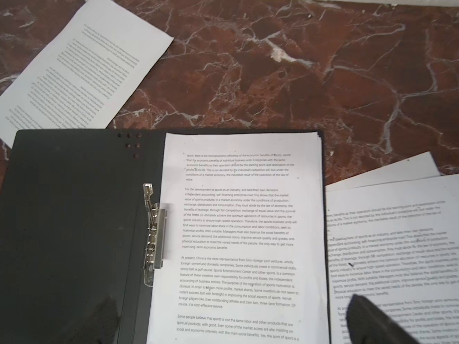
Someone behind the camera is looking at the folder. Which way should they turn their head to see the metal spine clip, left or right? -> Right.
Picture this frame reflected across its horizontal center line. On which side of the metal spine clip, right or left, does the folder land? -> Left.
